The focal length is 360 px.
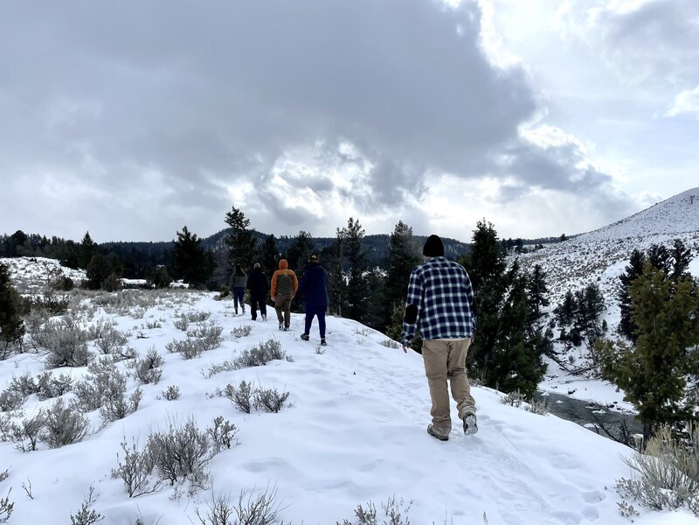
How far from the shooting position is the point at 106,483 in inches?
115

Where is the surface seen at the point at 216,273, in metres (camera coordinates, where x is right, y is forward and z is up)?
(-21.95, 60.12, -1.80)

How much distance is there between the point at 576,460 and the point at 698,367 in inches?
488

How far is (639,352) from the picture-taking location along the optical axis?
12.7m

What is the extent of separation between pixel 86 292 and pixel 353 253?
2750 centimetres

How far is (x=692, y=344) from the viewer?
39.7ft

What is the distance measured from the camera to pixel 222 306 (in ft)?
59.1

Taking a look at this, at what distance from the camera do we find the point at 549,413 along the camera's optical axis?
18.8 ft

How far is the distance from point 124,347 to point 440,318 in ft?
23.8

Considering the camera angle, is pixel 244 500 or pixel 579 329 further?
pixel 579 329

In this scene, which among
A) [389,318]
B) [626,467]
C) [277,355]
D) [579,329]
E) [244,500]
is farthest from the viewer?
[579,329]

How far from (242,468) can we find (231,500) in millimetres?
378

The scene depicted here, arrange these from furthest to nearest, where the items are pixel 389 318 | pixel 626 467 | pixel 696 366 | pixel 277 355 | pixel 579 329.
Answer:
1. pixel 579 329
2. pixel 389 318
3. pixel 696 366
4. pixel 277 355
5. pixel 626 467

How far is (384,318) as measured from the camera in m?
36.7

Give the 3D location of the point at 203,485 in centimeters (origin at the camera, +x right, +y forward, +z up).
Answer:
(-115, 287, -175)

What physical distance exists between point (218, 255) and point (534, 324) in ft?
161

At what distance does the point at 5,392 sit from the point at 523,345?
61.8 feet

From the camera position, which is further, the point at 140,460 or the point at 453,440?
the point at 453,440

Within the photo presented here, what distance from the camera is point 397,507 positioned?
263 cm

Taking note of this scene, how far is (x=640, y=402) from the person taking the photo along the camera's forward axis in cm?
1241

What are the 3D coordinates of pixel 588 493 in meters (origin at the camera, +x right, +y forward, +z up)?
(1.91, 2.91, -1.85)

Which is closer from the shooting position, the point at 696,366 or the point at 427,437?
the point at 427,437

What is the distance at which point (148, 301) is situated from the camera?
58.2 ft
